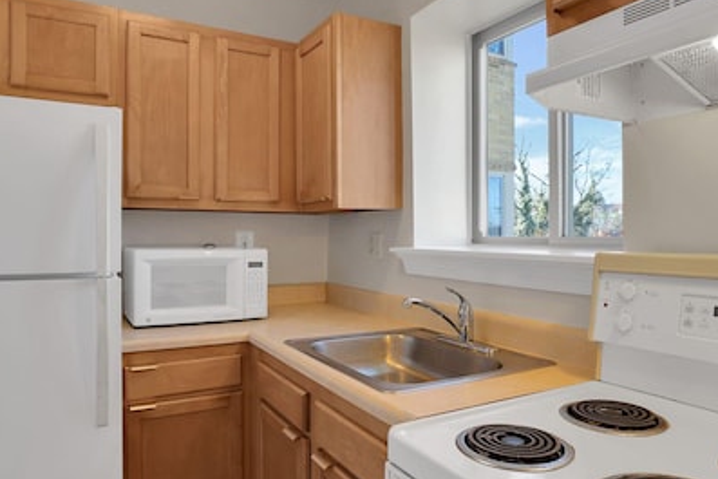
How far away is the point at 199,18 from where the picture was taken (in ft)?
8.42

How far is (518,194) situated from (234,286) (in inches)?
48.4

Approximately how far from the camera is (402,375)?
1.82 meters

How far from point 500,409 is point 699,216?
2.07ft

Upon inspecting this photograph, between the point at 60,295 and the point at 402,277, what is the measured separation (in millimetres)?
1268

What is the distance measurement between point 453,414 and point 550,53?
0.75m

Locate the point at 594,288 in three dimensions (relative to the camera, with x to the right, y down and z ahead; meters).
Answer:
(0.57, 0.12, 1.23)

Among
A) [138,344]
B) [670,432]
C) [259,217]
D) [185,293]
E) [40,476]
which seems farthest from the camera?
[259,217]

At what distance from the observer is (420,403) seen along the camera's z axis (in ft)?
3.56

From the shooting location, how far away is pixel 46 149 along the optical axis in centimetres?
144

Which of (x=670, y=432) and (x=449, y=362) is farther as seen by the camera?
(x=449, y=362)

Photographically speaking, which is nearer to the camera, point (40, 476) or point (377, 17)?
point (40, 476)

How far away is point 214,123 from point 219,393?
3.83 feet

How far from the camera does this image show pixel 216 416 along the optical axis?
1.88m

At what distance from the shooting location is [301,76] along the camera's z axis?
2413 mm

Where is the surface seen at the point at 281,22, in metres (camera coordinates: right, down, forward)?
(-0.42, -1.16, 2.75)

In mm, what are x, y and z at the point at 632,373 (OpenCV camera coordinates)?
(622, 306, 1162)

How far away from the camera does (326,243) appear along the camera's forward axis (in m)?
2.84

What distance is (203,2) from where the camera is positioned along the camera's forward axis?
257 cm

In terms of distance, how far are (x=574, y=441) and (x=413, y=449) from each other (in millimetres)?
284

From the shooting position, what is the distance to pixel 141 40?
215cm

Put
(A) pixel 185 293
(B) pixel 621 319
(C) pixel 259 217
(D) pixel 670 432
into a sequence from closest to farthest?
(D) pixel 670 432 < (B) pixel 621 319 < (A) pixel 185 293 < (C) pixel 259 217

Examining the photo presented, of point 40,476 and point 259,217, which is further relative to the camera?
point 259,217
